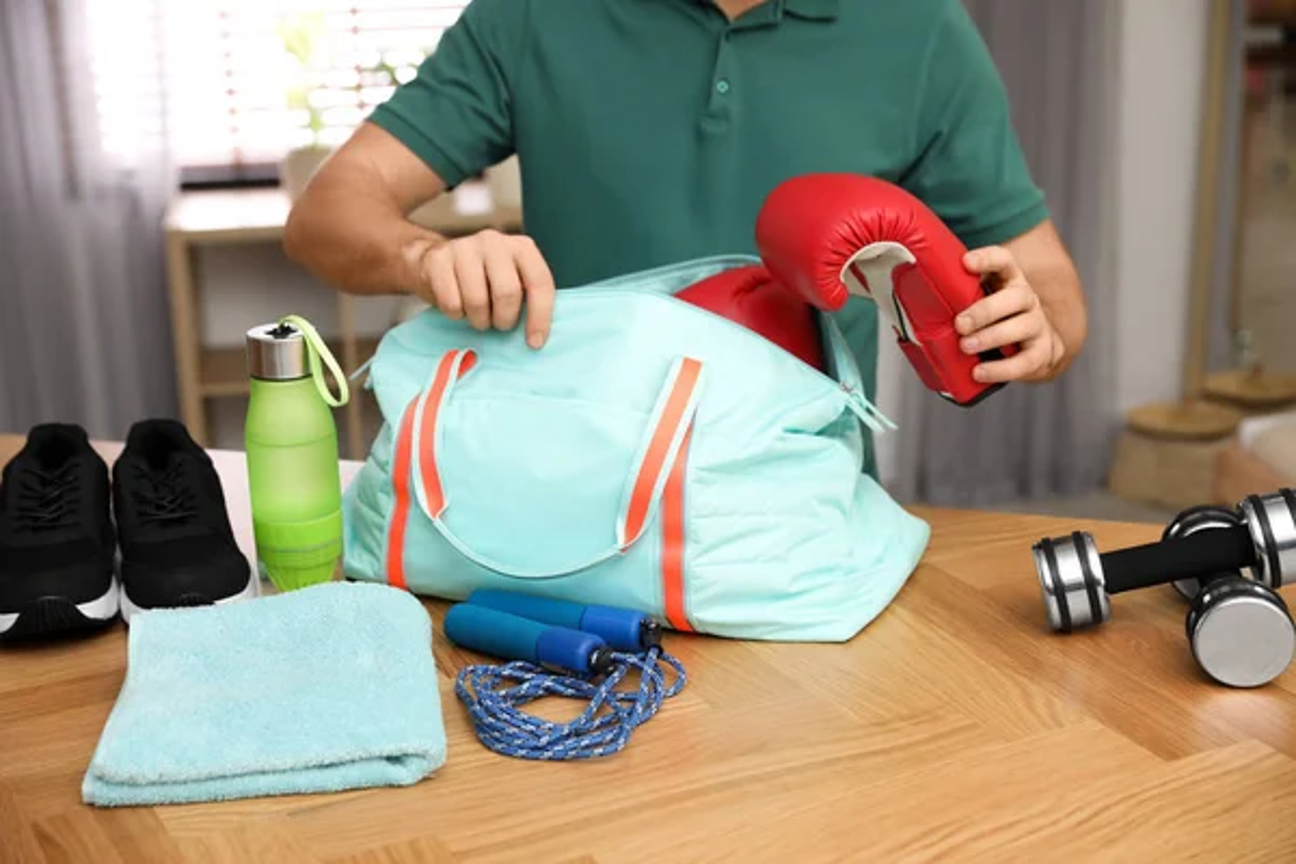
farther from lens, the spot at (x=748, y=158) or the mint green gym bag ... the spot at (x=748, y=158)
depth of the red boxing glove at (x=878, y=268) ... 1.98 meters
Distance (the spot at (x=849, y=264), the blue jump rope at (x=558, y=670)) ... 0.43 meters
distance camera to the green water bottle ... 1.98 meters
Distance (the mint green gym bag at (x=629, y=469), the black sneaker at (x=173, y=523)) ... 0.42 meters
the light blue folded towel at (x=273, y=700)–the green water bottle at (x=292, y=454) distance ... 0.30 meters
